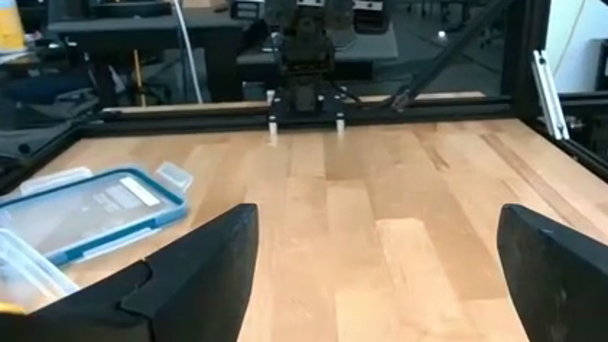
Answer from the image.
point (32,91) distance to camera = 124.3 inches
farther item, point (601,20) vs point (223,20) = point (601,20)
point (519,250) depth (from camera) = 3.6 inches
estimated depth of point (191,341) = 2.7 inches
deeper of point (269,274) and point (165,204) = point (165,204)
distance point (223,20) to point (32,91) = 103.5 inches
